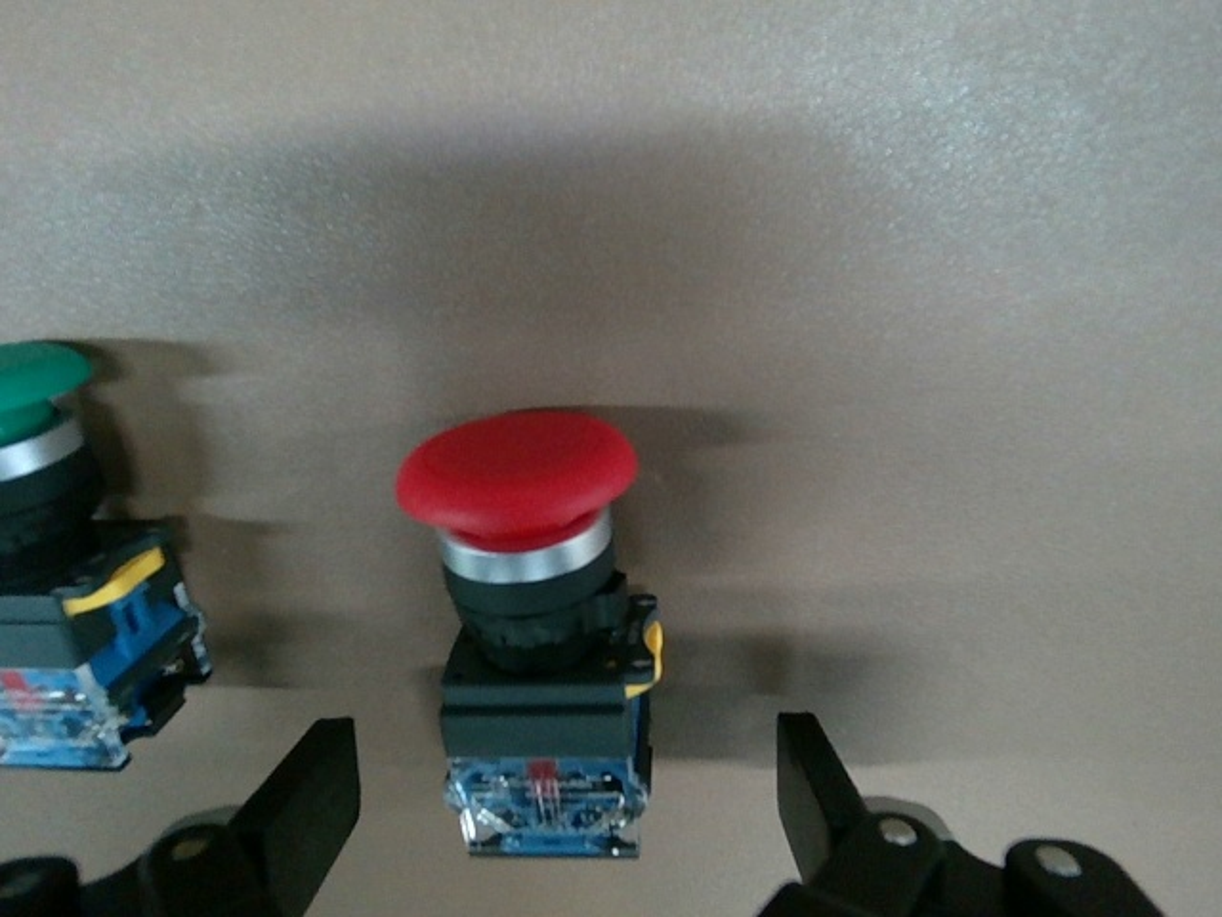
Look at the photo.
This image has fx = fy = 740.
**In comparison with the green-capped button, is the red cap seen at column 524, row 478 positioned left or right in the photo?
a: right
b: left**
a

**Can you tell me if the red cap seen at column 524, row 478 is too wide for a gripper that opens to 2.2 centimetres?
a: Yes
b: No**
a

